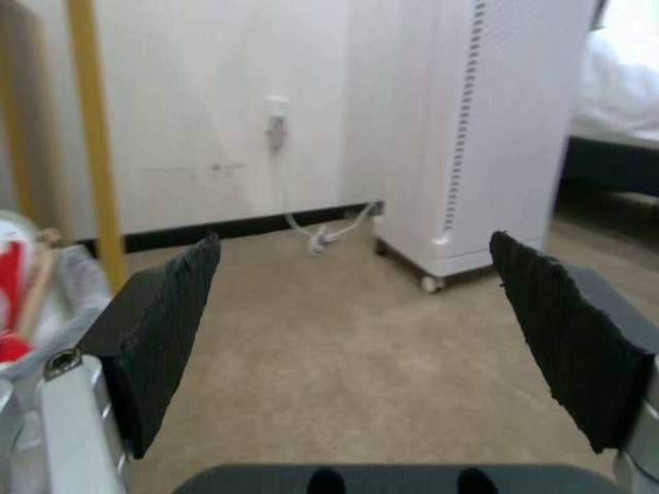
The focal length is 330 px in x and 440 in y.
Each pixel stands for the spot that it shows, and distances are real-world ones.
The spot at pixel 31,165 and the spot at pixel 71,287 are 29.7 cm apart.
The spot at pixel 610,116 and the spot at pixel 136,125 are 193.7 cm apart.
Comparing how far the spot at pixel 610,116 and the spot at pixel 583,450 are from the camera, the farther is the spot at pixel 610,116.
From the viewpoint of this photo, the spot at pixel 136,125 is 99.7 cm away.
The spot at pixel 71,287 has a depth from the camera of 32.8 cm.
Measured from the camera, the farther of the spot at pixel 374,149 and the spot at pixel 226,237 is the spot at pixel 374,149.
